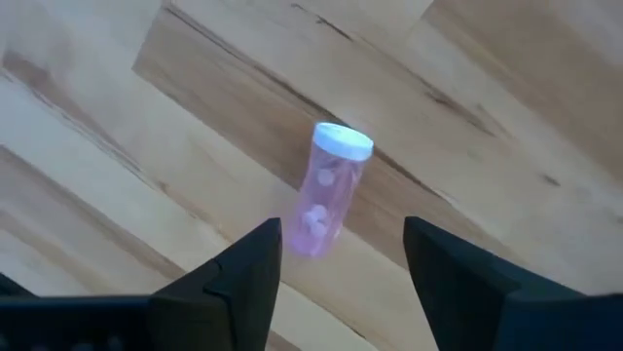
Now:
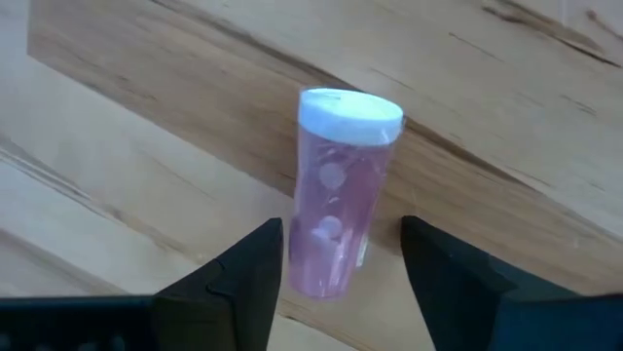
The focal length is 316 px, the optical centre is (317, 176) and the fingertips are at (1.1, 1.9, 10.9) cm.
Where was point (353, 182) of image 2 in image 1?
[338, 184]
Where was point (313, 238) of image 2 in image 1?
[307, 218]
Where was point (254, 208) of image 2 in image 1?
[267, 194]
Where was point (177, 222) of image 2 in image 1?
[209, 200]
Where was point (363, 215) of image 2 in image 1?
[341, 207]
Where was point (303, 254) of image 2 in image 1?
[299, 227]
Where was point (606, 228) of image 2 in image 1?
[486, 231]
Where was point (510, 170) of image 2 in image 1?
[434, 188]
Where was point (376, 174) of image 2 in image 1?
[353, 180]
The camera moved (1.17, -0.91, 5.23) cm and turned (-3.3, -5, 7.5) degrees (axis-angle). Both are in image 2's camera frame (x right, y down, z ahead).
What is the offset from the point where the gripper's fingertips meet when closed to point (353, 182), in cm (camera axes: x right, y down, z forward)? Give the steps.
Same point in image 1: (338, 184)
Lens distortion: small
Corrected for the turn = (338, 184) rotated by (3.3, 5, -7.5) degrees = (366, 161)
Disparity in y = 161 - 182 = -21 px
Pixels from centre = 161 - 176 = -15 px
Depth = (focal length × move down - pixels from centre × move ahead) / disparity = (316 × (-0.91) - (-15) × 5.23) / (-21) = (-287.56 - (-78.45)) / (-21) = -209.11 / (-21) = 10.0 cm
Right of the camera = (x - centre x) × depth / focal length = (353 - 317) × 10.0 / 316 = 1.1 cm
Down from the camera = (y - centre y) × depth / focal length = (182 - 176) × 10.0 / 316 = 0.2 cm
From the fingertips = (right, down, depth) - fingertips = (1.1, 0.2, 10.0) - (1.1, 1.9, 10.9) = (0.0, -1.7, -0.9) cm
Would the fingertips close on that exact spot? no
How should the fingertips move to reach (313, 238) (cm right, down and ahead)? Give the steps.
Same point in image 1: (307, 218)
Lens distortion: small
Corrected for the turn = (307, 218) rotated by (3.3, 5, -7.5) degrees = (339, 199)
Disparity in y = 199 - 238 = -39 px
Pixels from centre = 199 - 176 = 23 px
Depth = (focal length × move down - pixels from centre × move ahead) / disparity = (316 × (-0.91) - 23 × 5.23) / (-39) = (-287.56 - 120.29) / (-39) = -407.85 / (-39) = 10.5 cm
Right of the camera = (x - centre x) × depth / focal length = (313 - 317) × 10.5 / 316 = -0.1 cm
Down from the camera = (y - centre y) × depth / focal length = (238 - 176) × 10.5 / 316 = 2.1 cm
From the fingertips = (right, down, depth) - fingertips = (-0.1, 2.1, 10.5) - (1.1, 1.9, 10.9) = (-1.2, 0.2, -0.4) cm
Would the fingertips close on that exact spot? yes
